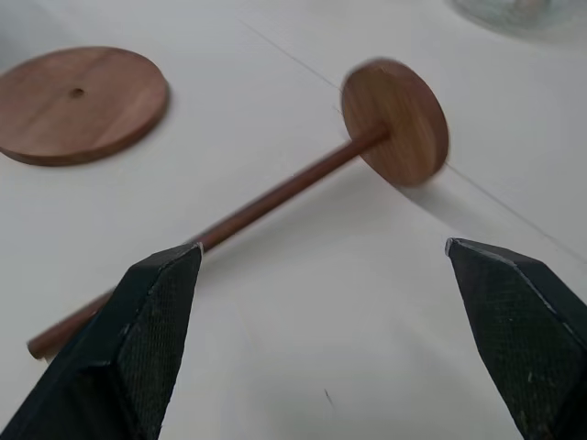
Prompt: If you stretched a string from the spot at column 419, row 203 straight to the spot at column 167, row 351, how long would it be? A rough figure will do.
Response: approx. 214 mm

Prompt: If you stretched a string from the spot at column 479, row 191 straight to the spot at column 140, row 159, how long would it be? A rough figure will do.
Response: approx. 251 mm

Prompt: If you stretched a string from the spot at column 490, row 316 straight to the spot at column 55, row 78, how long would it be? A rough figure will do.
Response: approx. 352 mm

Prompt: Looking at this photo, what's the depth of the spot at column 55, row 78? A rough figure will do.
Response: approx. 298 mm

Prompt: camera to the spot at column 419, row 203 distance pls
A rough figure will do.
Response: approx. 252 mm

Prompt: Say the depth of the spot at column 479, row 191. A rough figure will do.
Response: approx. 262 mm

Prompt: distance from camera to the spot at column 140, row 159? A rough figure will do.
Response: approx. 271 mm

Prompt: Need depth of the spot at column 167, row 351 from the camera. A rough figure will do.
Response: approx. 76 mm

